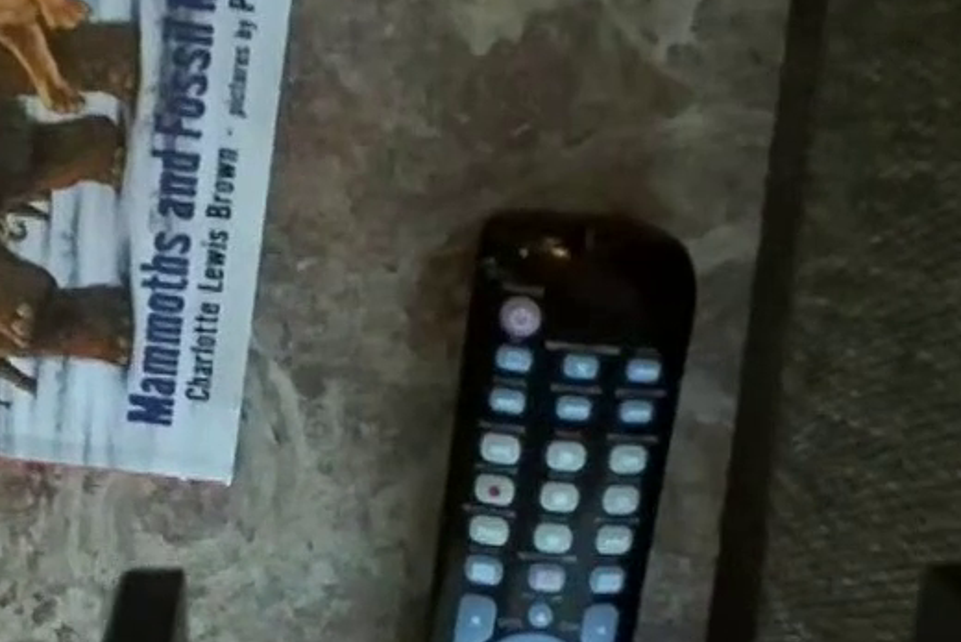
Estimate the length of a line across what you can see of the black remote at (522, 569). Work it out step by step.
Real size ≈ 4.6 cm
Edges: (439, 557), (640, 588)
Size in the image = sqrt((640 - 439)^2 + (588 - 557)^2) = 203 px
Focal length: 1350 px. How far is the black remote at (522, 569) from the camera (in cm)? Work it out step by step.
Depth = focal length * real size / size in the image = 1350 * 4.6 / 203 = 30.6 cm
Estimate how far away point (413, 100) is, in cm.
29.6
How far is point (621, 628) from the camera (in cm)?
31.1
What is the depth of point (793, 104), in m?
0.29
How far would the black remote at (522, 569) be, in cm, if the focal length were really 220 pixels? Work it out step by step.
Depth = focal length * real size / size in the image = 220 * 4.6 / 203 = 5.0 cm
